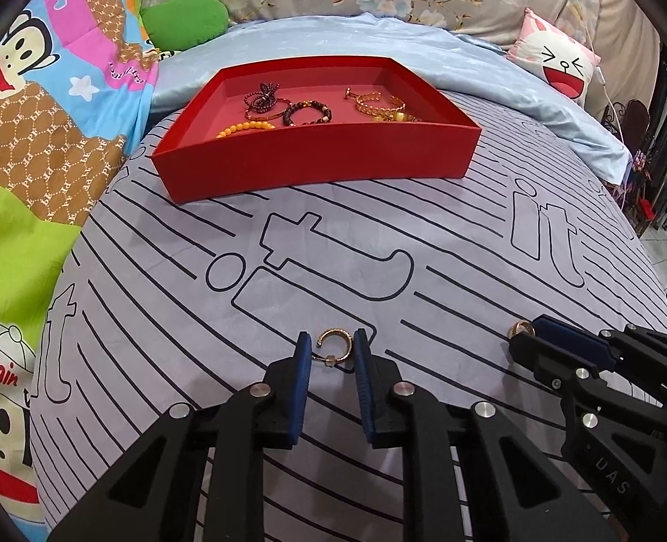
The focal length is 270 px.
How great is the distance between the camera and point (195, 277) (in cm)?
14.6

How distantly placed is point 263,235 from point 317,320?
0.217ft

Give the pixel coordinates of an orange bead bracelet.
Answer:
(243, 127)

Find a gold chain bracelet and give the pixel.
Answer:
(375, 103)

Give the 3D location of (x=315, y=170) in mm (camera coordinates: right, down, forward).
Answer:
(-13, -70, 178)

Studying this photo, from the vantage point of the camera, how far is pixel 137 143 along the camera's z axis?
268mm

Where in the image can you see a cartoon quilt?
(47,116)

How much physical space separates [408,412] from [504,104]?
50.3 centimetres

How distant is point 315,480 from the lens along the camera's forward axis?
92 millimetres

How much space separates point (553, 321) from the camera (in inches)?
4.32

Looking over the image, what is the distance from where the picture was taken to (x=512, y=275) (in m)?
0.148

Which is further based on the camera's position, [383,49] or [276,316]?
[383,49]

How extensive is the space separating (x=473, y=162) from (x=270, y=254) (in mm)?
201

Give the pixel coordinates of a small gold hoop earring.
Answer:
(336, 333)

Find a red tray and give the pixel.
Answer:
(313, 164)

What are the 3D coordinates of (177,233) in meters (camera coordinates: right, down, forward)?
(-0.110, -0.026, 0.165)

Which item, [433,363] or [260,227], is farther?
[260,227]

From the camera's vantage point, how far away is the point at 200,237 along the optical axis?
163 mm

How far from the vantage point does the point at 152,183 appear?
197 mm

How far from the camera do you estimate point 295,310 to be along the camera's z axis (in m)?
0.137

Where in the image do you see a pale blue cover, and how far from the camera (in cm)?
(506, 94), 31.7 cm

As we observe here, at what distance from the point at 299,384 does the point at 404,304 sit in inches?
3.06

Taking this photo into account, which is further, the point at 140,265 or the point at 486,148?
the point at 486,148
